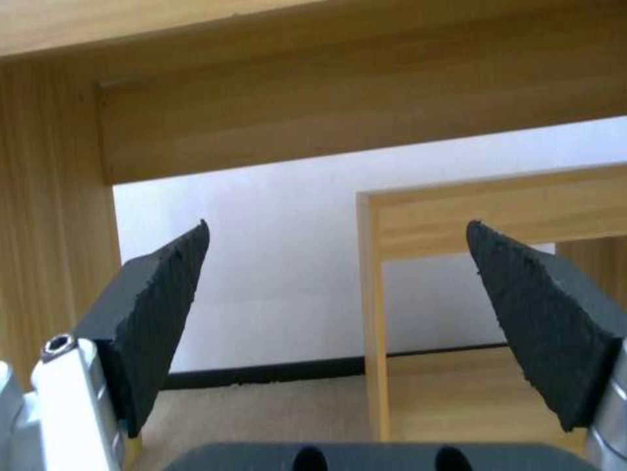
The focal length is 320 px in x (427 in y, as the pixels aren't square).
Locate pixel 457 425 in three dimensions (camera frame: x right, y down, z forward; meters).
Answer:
(0.324, 0.325, 0.715)

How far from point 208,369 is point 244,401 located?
7.62 inches

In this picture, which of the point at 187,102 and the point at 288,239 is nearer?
the point at 187,102

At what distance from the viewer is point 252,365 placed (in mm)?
1170

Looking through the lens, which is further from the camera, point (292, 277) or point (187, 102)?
point (292, 277)

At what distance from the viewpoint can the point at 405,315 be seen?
1.121m

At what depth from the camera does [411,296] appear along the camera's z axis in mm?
1113

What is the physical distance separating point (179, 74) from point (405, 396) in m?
0.842

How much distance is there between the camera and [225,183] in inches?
43.94

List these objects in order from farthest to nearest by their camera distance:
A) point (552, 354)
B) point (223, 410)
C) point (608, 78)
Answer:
point (223, 410), point (608, 78), point (552, 354)

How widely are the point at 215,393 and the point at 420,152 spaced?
95.4 centimetres

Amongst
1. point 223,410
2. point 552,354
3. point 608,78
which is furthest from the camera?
point 223,410

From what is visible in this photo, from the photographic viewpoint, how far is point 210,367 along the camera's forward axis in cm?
118.2

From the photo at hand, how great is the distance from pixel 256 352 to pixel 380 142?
0.729m

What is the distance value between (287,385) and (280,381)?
3.8 centimetres

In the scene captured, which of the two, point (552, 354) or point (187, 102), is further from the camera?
point (187, 102)

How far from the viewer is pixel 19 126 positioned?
0.605 m

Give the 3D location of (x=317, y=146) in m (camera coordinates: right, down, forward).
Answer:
(0.007, -0.161, 0.786)

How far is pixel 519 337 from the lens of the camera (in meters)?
0.099

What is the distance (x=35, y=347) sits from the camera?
0.609m

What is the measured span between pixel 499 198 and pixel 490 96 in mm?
280

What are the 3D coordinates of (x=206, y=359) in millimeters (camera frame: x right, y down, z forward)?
(-399, 350, 1180)

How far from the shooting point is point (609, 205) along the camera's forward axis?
0.549 m
